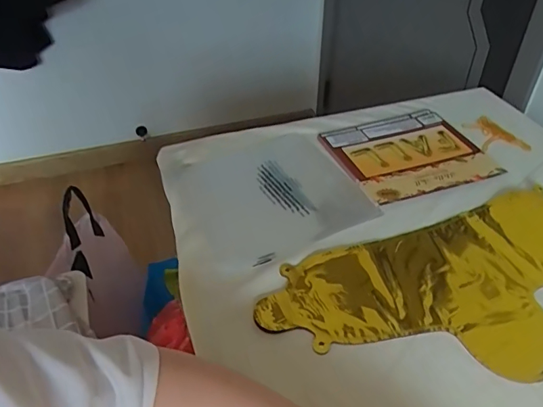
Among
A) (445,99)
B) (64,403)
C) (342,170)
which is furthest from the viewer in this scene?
(445,99)

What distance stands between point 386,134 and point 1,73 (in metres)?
1.41

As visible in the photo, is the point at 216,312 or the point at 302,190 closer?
the point at 216,312

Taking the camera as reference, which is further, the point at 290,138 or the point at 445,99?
the point at 445,99

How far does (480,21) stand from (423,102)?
474 mm

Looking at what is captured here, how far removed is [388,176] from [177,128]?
156.2cm

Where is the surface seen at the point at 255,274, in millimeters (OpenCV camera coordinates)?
(-17, 75, 489)

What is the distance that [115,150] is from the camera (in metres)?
1.90

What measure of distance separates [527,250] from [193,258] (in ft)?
1.26

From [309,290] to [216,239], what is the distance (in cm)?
12.8

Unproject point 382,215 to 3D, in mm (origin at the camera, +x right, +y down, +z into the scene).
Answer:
(135, 14, 567)

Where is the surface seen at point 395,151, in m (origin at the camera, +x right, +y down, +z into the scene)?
(0.175, -0.073, 0.663)

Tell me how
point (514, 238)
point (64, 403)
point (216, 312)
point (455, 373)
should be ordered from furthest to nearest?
point (514, 238)
point (216, 312)
point (455, 373)
point (64, 403)

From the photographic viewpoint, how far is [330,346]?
0.43 metres

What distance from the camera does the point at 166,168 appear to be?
0.63 metres

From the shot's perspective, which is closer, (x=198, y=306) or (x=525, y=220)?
(x=198, y=306)

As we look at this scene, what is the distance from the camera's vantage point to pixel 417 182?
0.61 meters

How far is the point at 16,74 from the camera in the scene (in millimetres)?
1565

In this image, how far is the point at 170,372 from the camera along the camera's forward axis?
343 millimetres

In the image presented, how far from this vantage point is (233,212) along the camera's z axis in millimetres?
573

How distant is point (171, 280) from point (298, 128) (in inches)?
24.49

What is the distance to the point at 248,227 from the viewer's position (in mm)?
555

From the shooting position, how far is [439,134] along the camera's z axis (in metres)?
0.69
